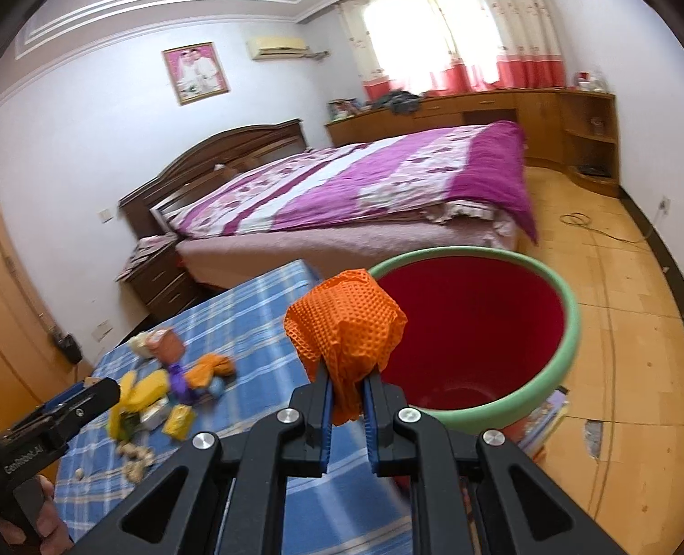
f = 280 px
What is the depth value of the spot at pixel (409, 125)?
1) 22093 mm 2) 2677 mm 3) 10932 mm 4) 5410 mm
Answer: 2
What's the distance to the crumpled orange glove at (344, 327) from the camera position?
1) 49 mm 2) 105 mm
Answer: 2
How far away from the viewer does the bin at (566, 336) sit?
1) 162 mm 2) 341 mm 3) 235 mm
Answer: 1
Give me the range from the camera to the spot at pixel (248, 264).
1) 6216 mm 2) 1176 mm 3) 2048 mm 4) 3568 mm
Answer: 2
Checking: how far is the spot at pixel (371, 58) from my camera right now?
1) 4869 mm 2) 2591 mm
Answer: 2
Could you estimate how far the spot at pixel (246, 134) is from the camera?
1) 1192 mm 2) 2313 mm 3) 614 mm 4) 4490 mm
Answer: 2
